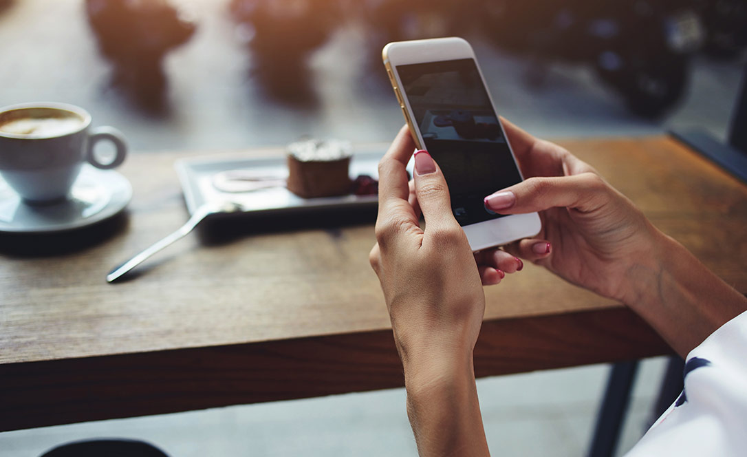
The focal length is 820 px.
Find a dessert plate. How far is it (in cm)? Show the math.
Position in the image: (263, 182)
Edges: (181, 182), (377, 178)
Apparent span = sqrt((377 - 181)^2 + (182 - 178)^2) = 196 px
Real span: about 17.0 cm
Distance from the camera = focal length * real span / apparent span = 820 * 17.0 / 196 = 71.1 cm
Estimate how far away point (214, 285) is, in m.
0.60
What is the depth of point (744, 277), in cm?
66.0
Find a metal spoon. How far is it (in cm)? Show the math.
Position in the image: (175, 235)
Edges: (106, 279), (233, 202)
Apparent span = sqrt((233 - 106)^2 + (279 - 202)^2) = 149 px
Real span: about 11.6 cm
Distance from the camera = focal length * real span / apparent span = 820 * 11.6 / 149 = 63.8 cm
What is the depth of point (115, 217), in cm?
66.7
